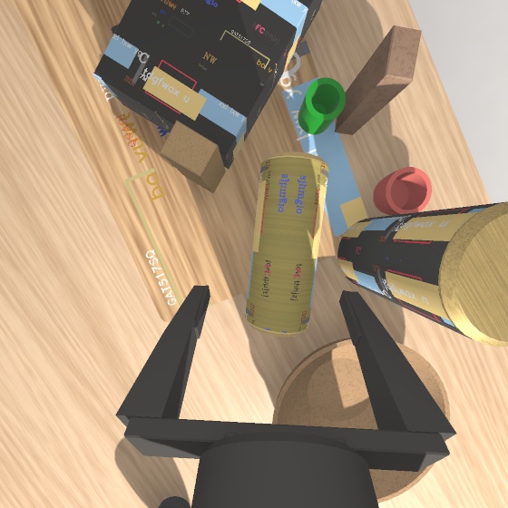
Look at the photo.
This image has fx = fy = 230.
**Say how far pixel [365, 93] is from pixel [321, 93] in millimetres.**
46

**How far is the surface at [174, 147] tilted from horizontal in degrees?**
0

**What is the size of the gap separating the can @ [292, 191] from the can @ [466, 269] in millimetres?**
27

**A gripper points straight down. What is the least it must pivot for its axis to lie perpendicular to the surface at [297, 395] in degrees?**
42

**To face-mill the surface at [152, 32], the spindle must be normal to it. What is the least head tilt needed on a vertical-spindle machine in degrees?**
0

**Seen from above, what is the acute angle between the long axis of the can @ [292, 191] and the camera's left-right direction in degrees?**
84

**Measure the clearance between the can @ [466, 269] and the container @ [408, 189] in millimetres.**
4

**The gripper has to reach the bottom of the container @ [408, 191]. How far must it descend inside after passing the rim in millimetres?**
20

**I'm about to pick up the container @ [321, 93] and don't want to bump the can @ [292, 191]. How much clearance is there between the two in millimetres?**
33

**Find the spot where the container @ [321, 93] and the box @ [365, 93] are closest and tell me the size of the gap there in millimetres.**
4

